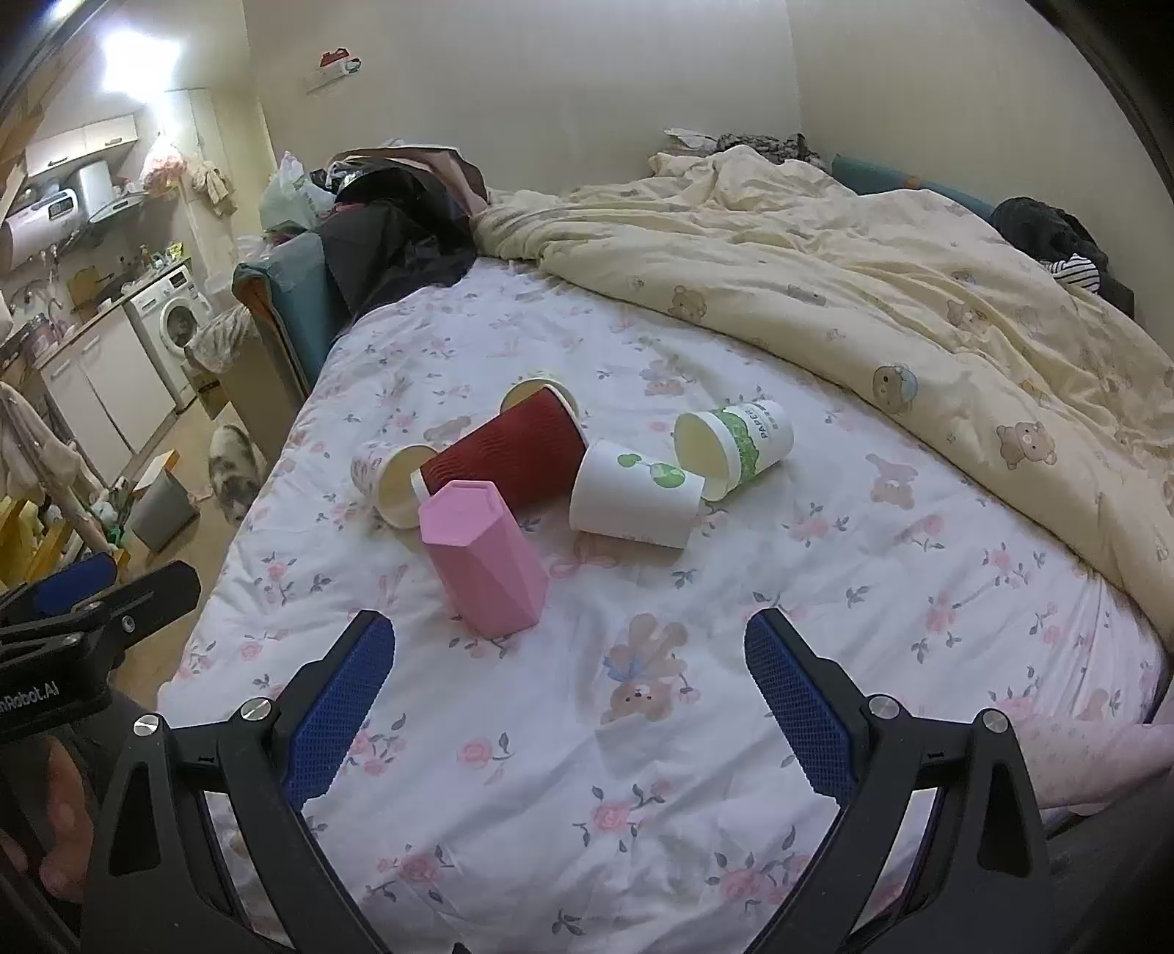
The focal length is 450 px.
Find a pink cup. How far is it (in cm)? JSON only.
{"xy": [485, 569], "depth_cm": 24.4}
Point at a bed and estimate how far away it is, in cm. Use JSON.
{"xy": [661, 771], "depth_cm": 20.1}
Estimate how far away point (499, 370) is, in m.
0.54
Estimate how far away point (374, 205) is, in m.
0.84
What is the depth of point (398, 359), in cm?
58.1
